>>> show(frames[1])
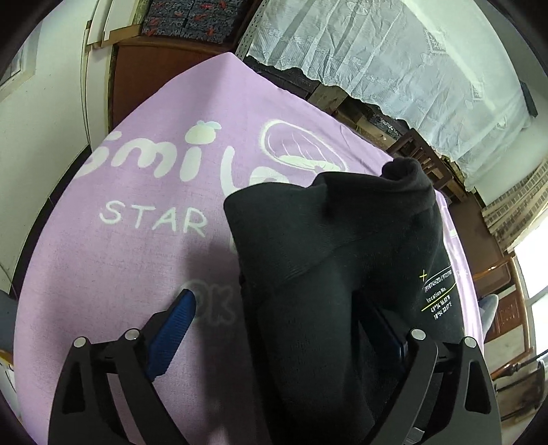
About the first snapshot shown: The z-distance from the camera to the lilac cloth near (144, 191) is 13.5 centimeters.
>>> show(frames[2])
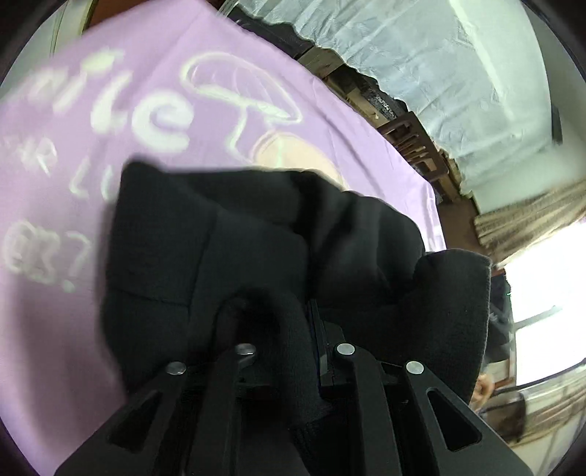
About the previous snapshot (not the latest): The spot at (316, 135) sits 32.7 centimeters from the camera.
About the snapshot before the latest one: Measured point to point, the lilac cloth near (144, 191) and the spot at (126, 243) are 4.4 centimeters apart.
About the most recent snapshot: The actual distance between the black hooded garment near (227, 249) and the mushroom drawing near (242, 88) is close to 18.8 centimeters.
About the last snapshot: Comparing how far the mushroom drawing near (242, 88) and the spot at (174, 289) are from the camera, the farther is the mushroom drawing near (242, 88).
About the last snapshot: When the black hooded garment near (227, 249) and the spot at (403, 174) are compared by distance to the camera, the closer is the black hooded garment near (227, 249).
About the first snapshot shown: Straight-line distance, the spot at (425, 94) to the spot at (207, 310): 126.8 centimeters.
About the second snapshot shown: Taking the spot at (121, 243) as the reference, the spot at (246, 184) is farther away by 6.3 centimeters.
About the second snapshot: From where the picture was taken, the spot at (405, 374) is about 6.4 centimeters away.
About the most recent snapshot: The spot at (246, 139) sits 16.9 centimeters from the camera.
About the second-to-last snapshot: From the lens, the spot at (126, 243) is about 11.3 centimeters away.
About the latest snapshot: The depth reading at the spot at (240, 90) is 18.6 centimeters.
